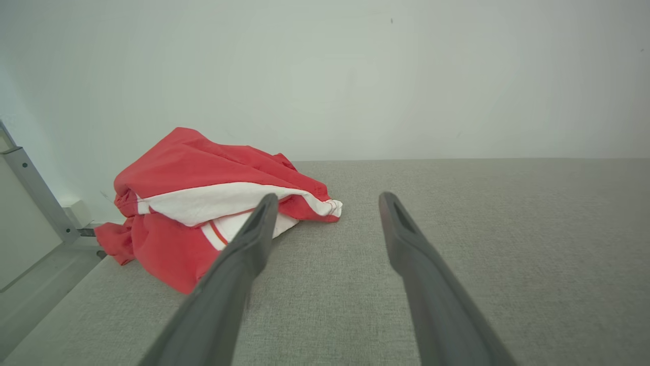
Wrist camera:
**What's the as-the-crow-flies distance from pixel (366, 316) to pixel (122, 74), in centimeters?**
Just about 77.3 cm.

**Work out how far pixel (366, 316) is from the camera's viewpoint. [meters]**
Looks like 0.201 m.

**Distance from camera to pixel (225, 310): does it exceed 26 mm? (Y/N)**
Y.

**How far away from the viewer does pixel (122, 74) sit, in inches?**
Estimated at 22.9 in.

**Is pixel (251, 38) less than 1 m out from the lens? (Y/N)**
Y.

